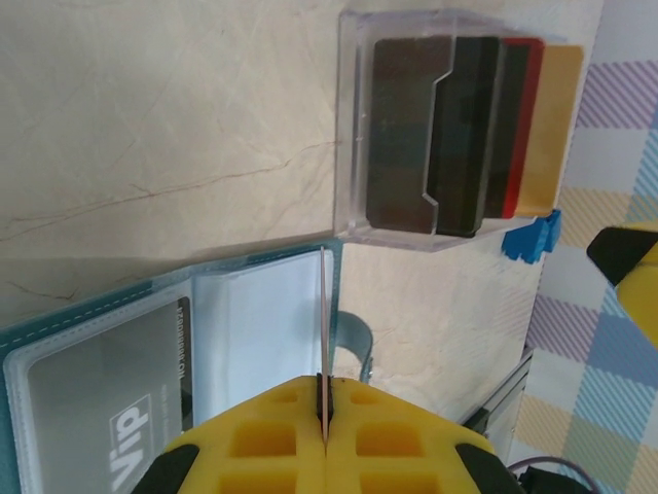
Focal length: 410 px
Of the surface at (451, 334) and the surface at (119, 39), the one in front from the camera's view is the surface at (119, 39).
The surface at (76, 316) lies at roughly 12 cm from the camera.
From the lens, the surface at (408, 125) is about 19 cm away.
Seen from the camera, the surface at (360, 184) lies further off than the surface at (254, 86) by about 6 cm.
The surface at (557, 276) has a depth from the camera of 63 cm.
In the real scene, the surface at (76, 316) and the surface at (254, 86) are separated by 10 cm, point to point.
